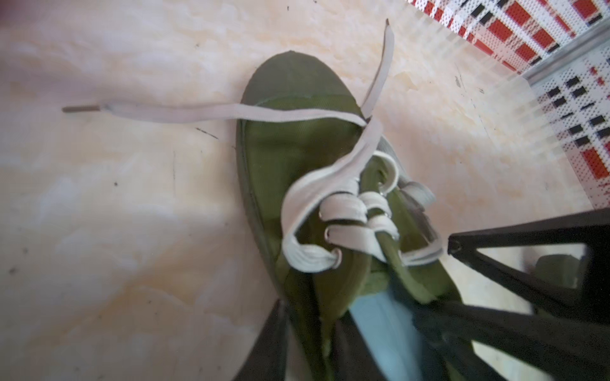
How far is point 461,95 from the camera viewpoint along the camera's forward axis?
340mm

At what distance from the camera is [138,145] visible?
119 millimetres

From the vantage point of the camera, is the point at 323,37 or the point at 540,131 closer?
the point at 323,37

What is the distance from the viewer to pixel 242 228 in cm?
12.9

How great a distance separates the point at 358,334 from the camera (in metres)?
0.07

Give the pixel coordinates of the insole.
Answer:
[379, 330]

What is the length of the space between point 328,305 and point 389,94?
0.774ft

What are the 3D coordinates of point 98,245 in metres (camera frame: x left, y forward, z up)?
(0.097, 0.099, -0.025)

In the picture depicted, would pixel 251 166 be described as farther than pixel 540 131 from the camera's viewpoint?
No

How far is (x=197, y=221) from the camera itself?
0.12 m

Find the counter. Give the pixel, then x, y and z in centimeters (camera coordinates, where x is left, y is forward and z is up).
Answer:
(115,197), at (9.7, 10.7, -0.4)

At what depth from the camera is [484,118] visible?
13.74 inches

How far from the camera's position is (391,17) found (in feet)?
1.05

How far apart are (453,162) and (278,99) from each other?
0.778 feet

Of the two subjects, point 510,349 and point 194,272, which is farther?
point 194,272

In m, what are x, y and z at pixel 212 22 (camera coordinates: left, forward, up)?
(0.076, 0.170, 0.123)

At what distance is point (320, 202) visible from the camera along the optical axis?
9.6 cm

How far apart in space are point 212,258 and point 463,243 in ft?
0.54

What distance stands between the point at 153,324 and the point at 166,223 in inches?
1.73

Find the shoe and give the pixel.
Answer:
(296, 148)
